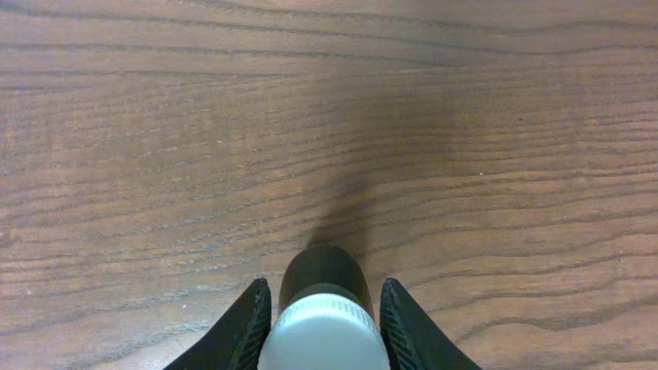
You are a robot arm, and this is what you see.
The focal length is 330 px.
the spot at pixel (475, 261) depth ... 0.185 meters
measured depth of the spot at pixel (572, 279) ... 0.183 meters
depth at the spot at pixel (583, 160) ... 0.193 meters
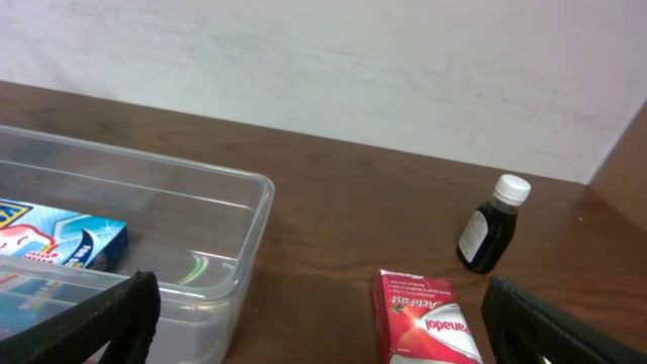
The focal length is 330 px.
the red ActiFast box seen at (430, 324) depth ... 0.254 meters
measured depth of the white cap seen at (513, 189) ... 0.326 meters
depth at the spot at pixel (626, 320) ... 0.348 meters
